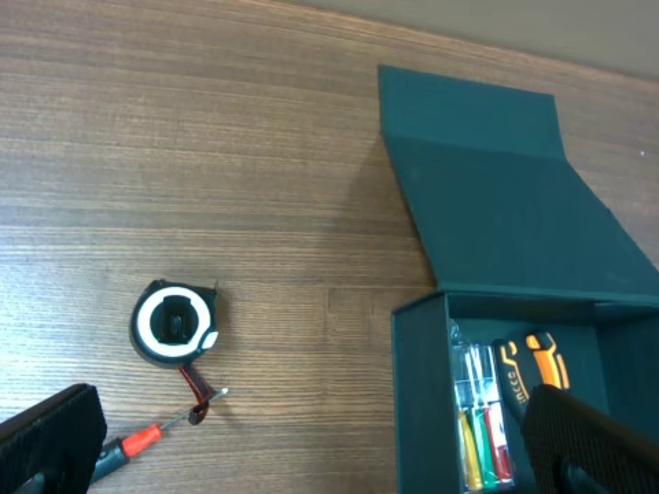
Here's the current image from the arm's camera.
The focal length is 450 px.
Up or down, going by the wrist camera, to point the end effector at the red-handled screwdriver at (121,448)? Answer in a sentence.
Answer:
In the camera picture, the vertical way to aim at the red-handled screwdriver at (121,448) is down.
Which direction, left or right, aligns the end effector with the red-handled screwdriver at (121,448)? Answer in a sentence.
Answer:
To grasp the red-handled screwdriver at (121,448), the jaws have to slide left.
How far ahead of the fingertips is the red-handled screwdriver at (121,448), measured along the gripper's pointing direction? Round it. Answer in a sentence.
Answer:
The approach depth from the fingertips to the red-handled screwdriver at (121,448) is about 5 inches.
